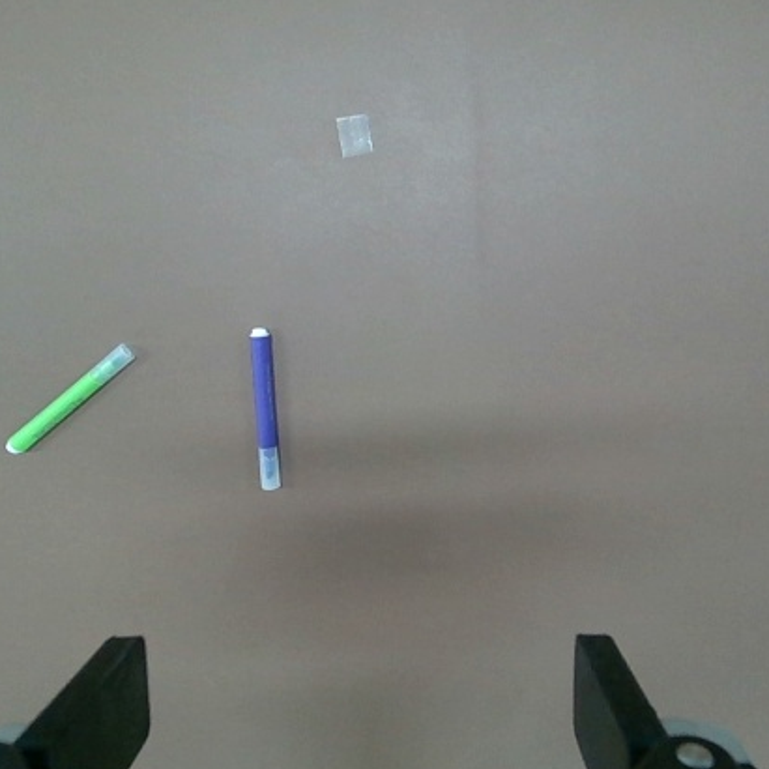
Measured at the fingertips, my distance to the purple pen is 17.2 in.
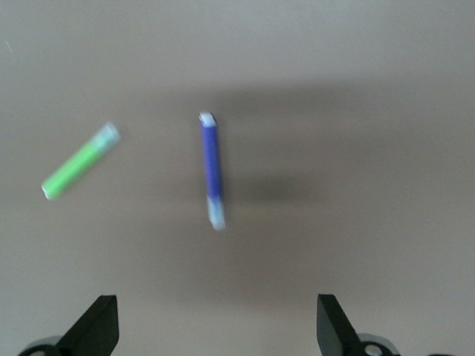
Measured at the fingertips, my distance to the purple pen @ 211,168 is 8.6 in.
